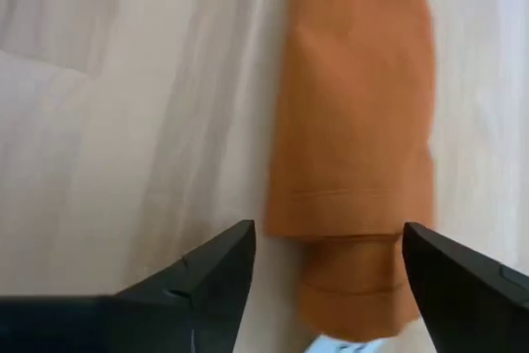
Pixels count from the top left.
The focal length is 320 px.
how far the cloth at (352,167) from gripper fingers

2 centimetres

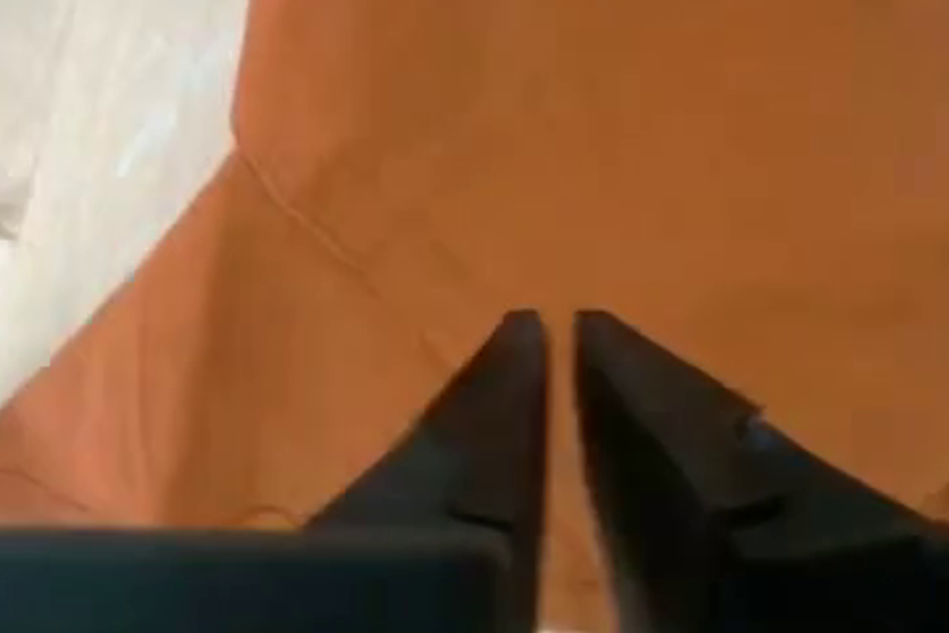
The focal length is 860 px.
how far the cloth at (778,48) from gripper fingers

8 centimetres

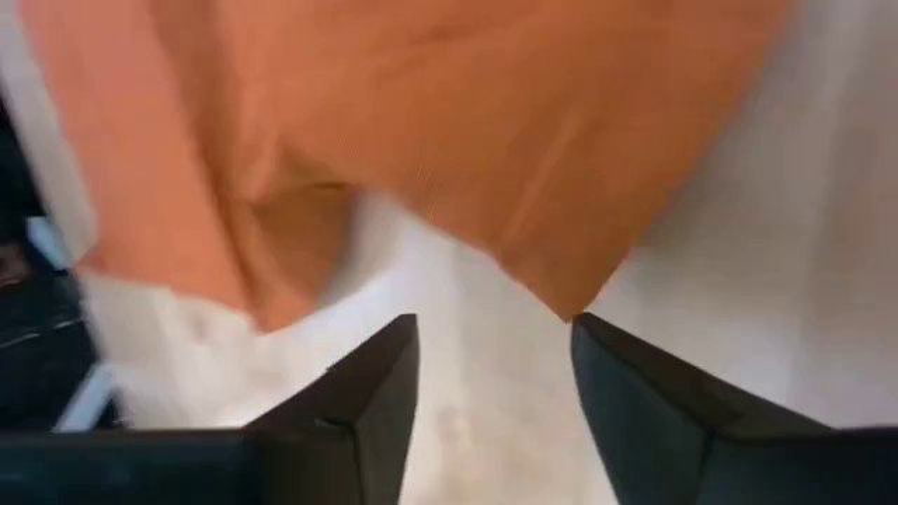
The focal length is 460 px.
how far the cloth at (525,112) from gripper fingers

5 centimetres

